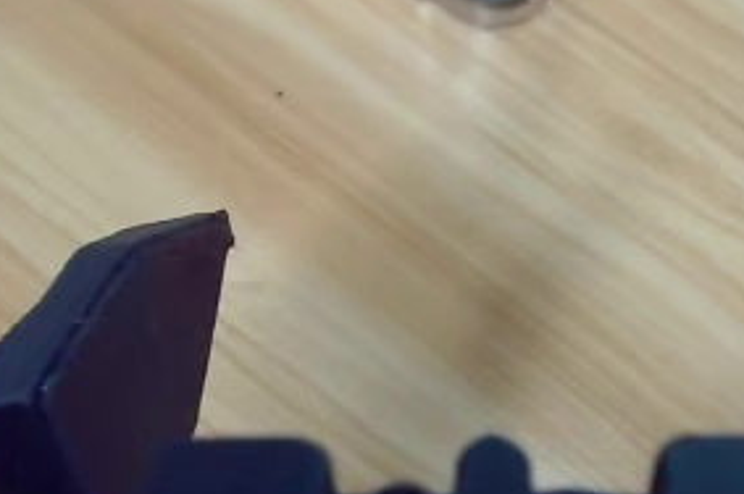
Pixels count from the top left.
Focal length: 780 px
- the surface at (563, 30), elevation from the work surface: 0.000 meters.
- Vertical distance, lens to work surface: 0.334 meters.
